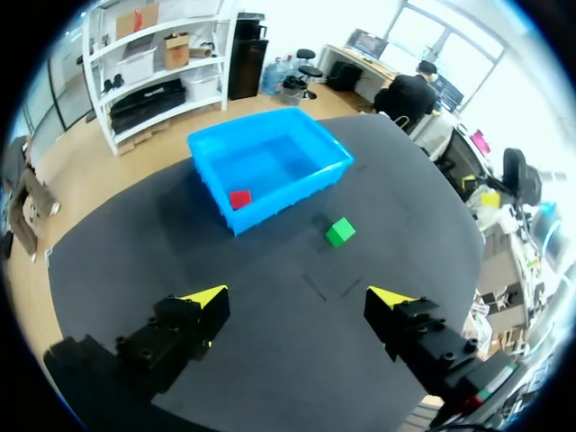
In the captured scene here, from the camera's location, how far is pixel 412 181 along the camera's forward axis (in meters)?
0.453

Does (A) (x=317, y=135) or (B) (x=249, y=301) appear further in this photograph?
(A) (x=317, y=135)

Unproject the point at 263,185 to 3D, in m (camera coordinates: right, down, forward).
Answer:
(-0.056, -0.057, 0.309)

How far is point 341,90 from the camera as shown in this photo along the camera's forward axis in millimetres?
2296

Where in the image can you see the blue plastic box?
(297, 191)

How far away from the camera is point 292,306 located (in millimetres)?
237

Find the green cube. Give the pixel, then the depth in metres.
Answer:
[339,233], 0.274 metres

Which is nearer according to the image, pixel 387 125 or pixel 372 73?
pixel 387 125

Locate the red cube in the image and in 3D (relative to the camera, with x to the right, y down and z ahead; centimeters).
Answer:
[240, 198], at (-7.7, -3.0, 25.3)

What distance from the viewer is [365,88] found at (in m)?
2.205

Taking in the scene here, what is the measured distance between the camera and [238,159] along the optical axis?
1.049ft

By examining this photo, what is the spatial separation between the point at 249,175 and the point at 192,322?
10.93 inches

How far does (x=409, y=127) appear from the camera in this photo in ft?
4.853

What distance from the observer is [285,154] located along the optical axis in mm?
357

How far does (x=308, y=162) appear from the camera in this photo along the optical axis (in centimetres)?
36.2

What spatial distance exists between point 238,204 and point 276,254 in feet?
0.287

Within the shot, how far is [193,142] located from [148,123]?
146.0 centimetres

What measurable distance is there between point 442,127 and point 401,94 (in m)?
1.253

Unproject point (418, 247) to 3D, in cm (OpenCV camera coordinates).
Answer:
(26.0, 5.9, 34.4)

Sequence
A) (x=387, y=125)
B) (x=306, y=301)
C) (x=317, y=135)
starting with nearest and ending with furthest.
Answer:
(x=306, y=301) → (x=317, y=135) → (x=387, y=125)
